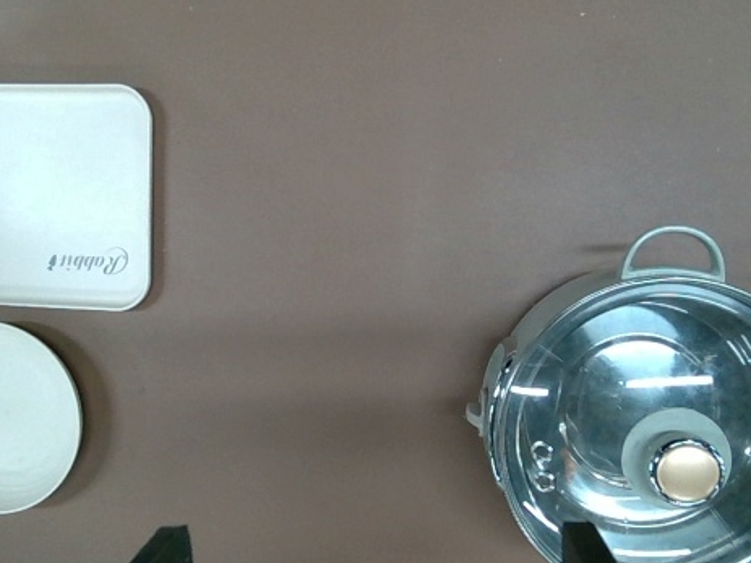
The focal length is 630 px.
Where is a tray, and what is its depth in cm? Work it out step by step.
Location: (23, 180)
Endpoints: (24, 85), (24, 305)
Apparent size = 305 - 85 = 220 px
Actual size: about 22.1 cm
Distance = focal length * actual size / apparent size = 630 * 22.1 / 220 = 63.3 cm
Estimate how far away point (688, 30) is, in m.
0.54
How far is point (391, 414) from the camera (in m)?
0.60
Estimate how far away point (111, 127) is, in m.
0.61
